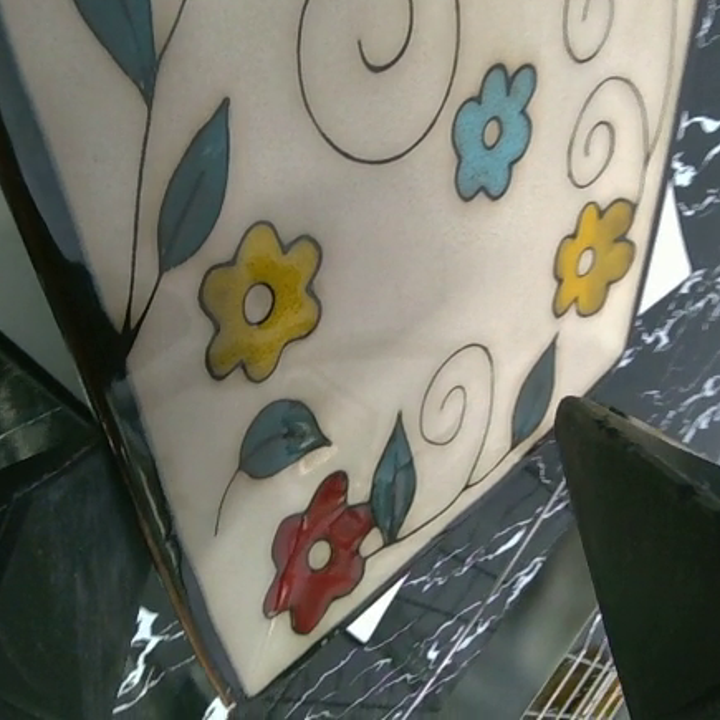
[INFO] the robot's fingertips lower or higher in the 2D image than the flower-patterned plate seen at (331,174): lower
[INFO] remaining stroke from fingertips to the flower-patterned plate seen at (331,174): 2.9 centimetres
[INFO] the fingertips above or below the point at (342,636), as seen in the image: above
